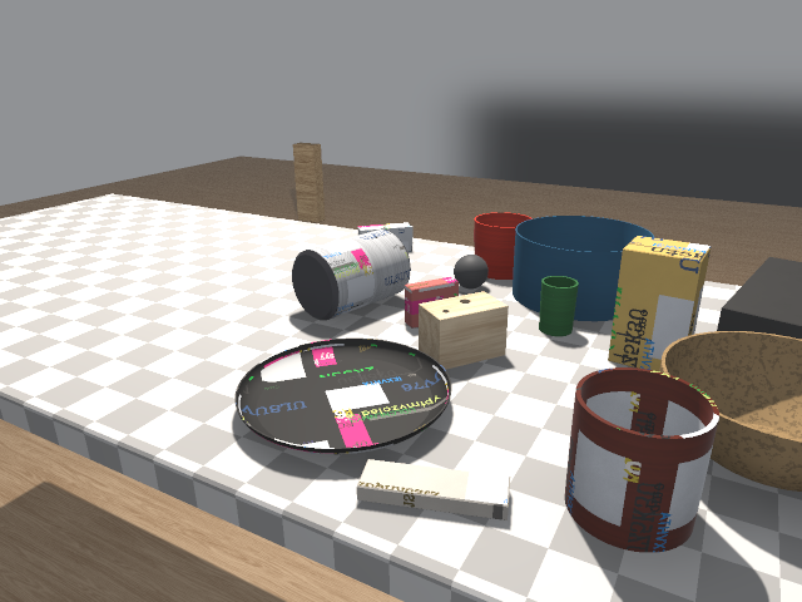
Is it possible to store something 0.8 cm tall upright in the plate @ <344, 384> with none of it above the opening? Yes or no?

Yes.

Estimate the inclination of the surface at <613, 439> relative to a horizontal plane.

90 deg.

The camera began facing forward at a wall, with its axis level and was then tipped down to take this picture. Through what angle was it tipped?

22 deg.

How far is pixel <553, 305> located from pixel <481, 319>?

9.0 cm.

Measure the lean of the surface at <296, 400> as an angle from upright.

90 deg.

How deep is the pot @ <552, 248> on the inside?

6.6 cm.

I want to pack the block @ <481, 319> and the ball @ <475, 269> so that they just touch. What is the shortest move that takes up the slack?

11.5 cm.

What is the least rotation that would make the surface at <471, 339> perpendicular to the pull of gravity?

90 deg.

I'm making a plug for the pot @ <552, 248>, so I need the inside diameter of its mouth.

14.1 cm.

